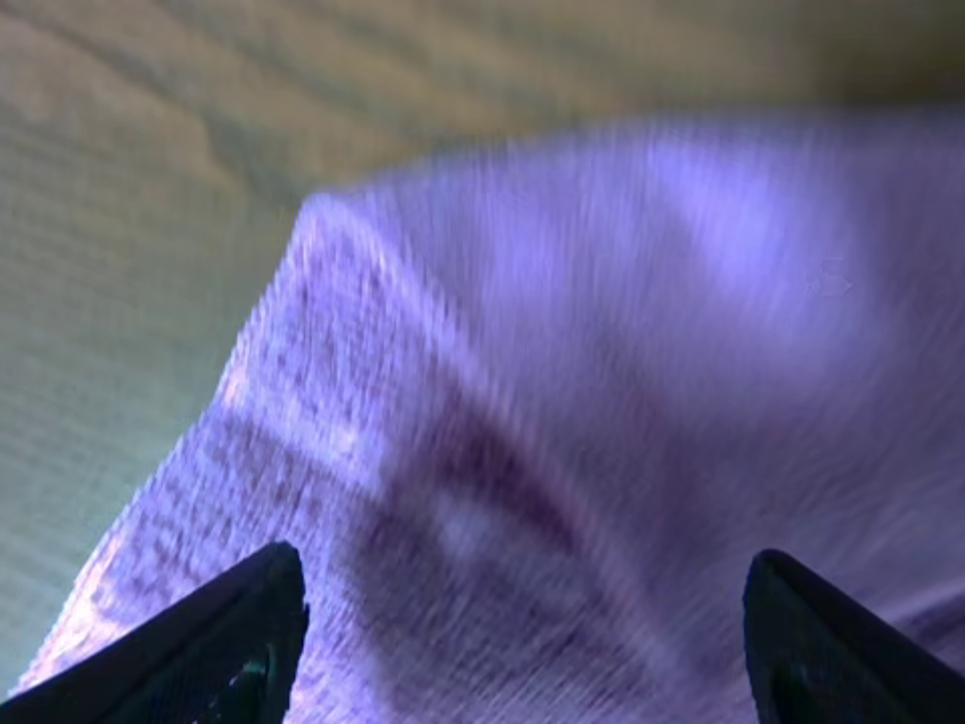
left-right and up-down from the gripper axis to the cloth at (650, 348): right by 2.1 cm; up by 2.9 cm
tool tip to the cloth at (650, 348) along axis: 2.4 cm
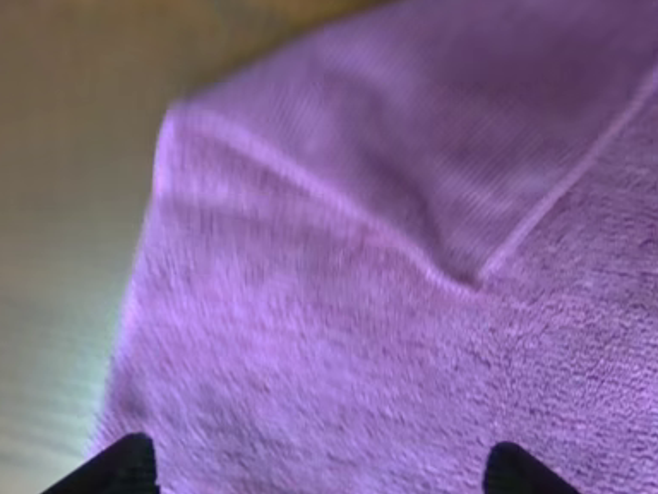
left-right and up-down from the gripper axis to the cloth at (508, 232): right by 6.8 cm; up by 0.2 cm
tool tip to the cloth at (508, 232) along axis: 12.0 cm
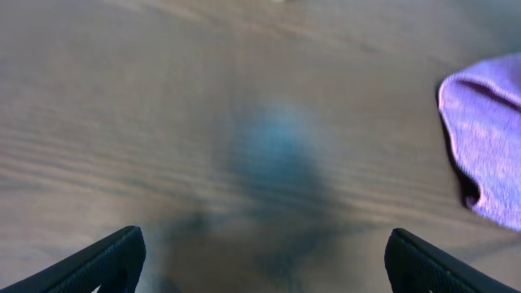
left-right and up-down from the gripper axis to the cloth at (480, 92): right by 22.9 cm; up by 0.3 cm
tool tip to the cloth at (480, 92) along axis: 20.1 cm
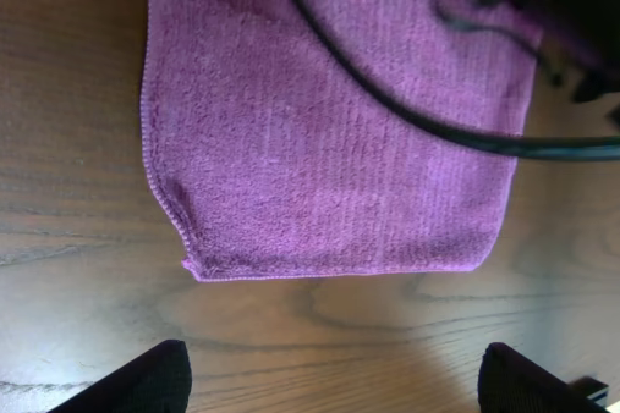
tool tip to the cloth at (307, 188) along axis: 16.6 cm
